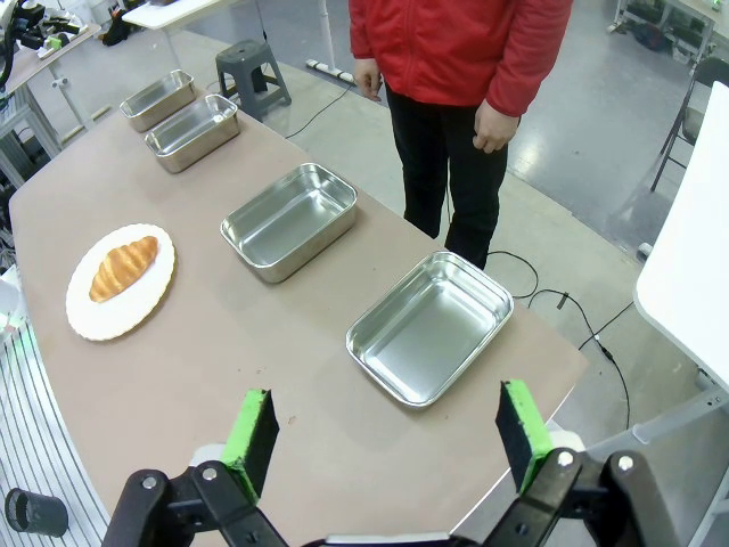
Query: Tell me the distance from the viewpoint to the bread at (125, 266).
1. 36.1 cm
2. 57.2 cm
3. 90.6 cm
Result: 2
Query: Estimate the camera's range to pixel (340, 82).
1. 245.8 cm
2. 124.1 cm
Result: 1
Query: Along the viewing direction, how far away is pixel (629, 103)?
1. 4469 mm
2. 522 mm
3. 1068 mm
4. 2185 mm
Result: 4
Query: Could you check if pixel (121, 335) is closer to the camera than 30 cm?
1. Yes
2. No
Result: 2
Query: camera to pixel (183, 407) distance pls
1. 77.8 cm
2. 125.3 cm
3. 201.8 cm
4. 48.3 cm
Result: 4
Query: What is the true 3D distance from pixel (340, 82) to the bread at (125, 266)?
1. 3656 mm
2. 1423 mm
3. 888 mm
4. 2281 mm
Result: 4
